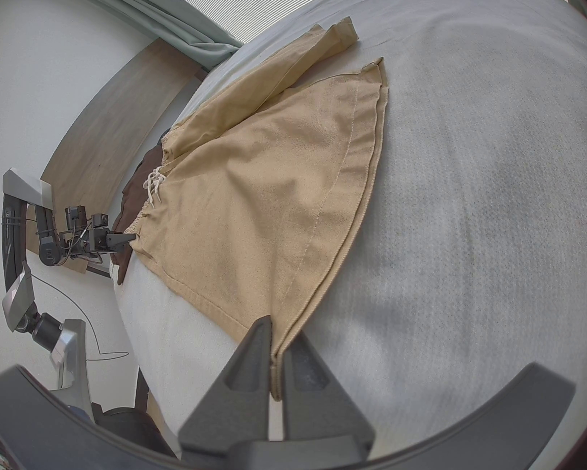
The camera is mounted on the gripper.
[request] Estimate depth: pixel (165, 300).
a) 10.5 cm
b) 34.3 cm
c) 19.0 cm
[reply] c) 19.0 cm
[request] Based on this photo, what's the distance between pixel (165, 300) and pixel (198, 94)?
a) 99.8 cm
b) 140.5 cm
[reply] a) 99.8 cm
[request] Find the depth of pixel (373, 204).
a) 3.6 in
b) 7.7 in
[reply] a) 3.6 in
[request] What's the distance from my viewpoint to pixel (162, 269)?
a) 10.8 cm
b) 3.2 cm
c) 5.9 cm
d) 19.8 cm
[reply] d) 19.8 cm
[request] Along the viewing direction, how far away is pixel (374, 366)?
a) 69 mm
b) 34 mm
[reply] a) 69 mm
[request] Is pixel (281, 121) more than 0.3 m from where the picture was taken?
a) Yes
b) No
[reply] b) No
